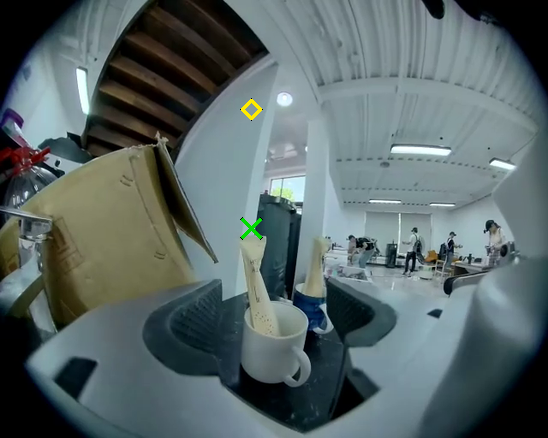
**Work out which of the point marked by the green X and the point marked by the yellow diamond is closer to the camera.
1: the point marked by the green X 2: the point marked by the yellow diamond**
1

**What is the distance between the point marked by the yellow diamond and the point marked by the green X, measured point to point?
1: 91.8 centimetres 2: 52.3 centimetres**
1

